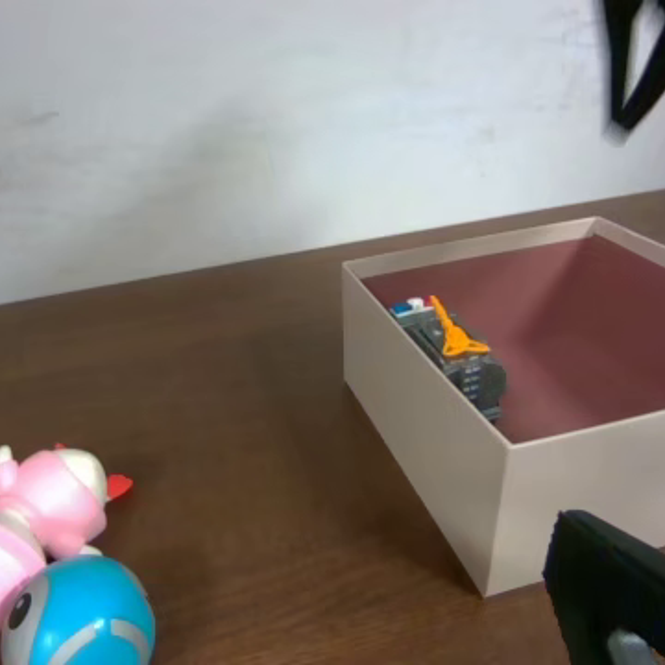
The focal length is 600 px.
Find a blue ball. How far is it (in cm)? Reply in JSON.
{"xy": [78, 619], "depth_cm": 22.0}
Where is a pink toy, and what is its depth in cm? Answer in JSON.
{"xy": [54, 490], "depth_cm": 30.4}
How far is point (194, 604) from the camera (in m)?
0.286
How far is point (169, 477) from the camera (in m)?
0.366
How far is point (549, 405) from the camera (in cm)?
38.8
